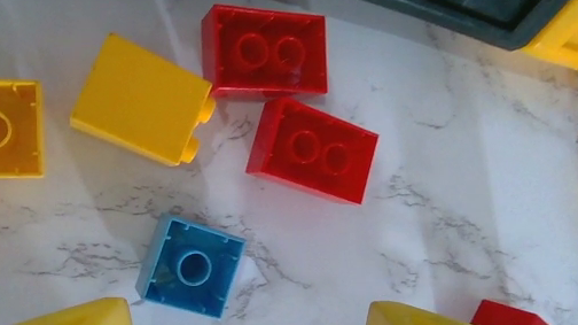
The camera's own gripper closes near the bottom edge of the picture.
- distance from fingertips to the blue brick near (192,268): 8 cm
